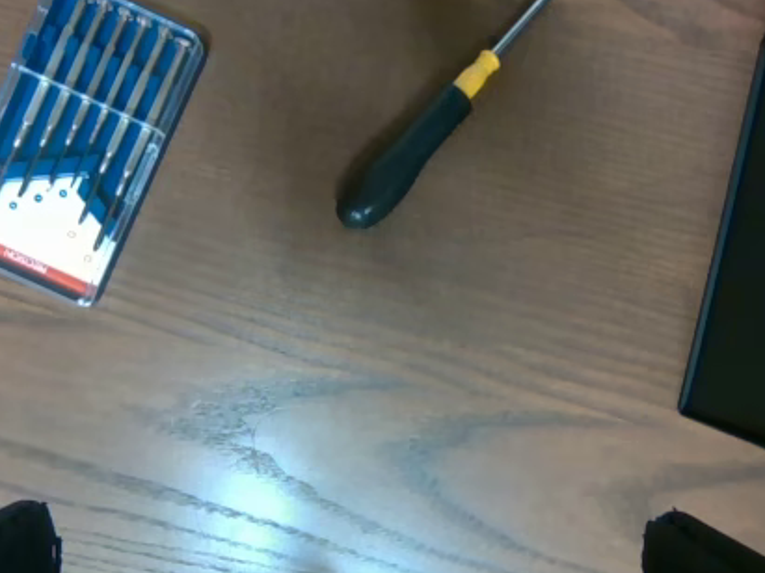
claw tip to the yellow-collared screwdriver near (380, 186) distance: 0.193 meters
